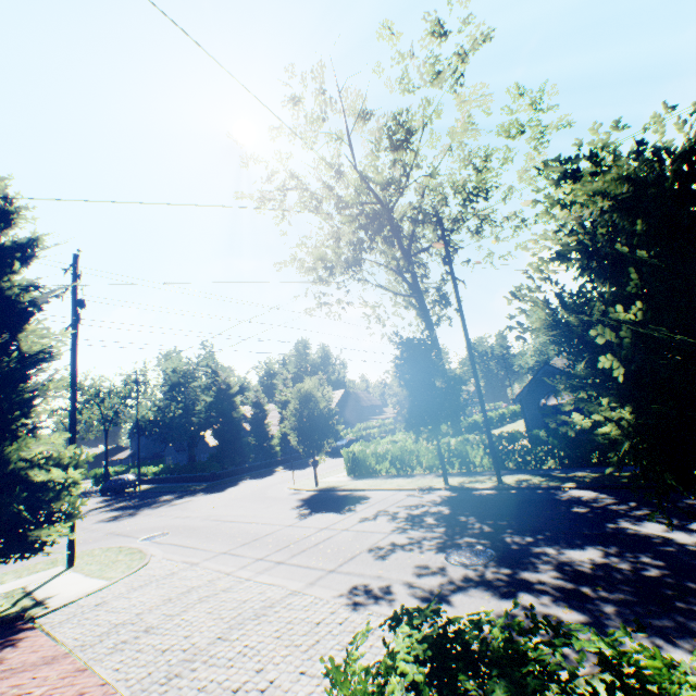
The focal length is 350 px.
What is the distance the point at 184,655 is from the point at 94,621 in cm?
344

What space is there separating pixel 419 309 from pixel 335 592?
18.9 meters

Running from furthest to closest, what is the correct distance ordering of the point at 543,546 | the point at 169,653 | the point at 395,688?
the point at 543,546 → the point at 169,653 → the point at 395,688

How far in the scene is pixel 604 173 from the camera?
3740 mm

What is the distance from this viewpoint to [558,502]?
1090 centimetres

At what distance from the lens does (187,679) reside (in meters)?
5.26

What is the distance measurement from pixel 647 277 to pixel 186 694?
7811 mm

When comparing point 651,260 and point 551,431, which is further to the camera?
point 551,431

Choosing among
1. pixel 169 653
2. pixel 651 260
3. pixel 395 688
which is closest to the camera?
pixel 395 688

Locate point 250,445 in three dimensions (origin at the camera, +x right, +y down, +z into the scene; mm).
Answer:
(-10069, 10069, 36000)

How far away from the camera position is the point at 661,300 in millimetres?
3479

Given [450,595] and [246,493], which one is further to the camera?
[246,493]

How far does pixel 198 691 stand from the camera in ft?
16.3

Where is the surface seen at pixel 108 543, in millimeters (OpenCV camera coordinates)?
(-10110, 8230, 14672)

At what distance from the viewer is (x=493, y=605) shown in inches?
234

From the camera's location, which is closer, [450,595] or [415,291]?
[450,595]

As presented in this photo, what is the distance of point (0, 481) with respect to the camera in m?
9.03

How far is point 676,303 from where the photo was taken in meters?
3.41

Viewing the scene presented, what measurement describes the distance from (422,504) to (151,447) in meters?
61.8

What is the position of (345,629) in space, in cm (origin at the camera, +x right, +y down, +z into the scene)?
(-5, 474, 587)

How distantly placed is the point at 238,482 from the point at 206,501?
7.83m

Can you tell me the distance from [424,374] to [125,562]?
1289 cm

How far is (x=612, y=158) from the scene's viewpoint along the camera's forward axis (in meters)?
3.57
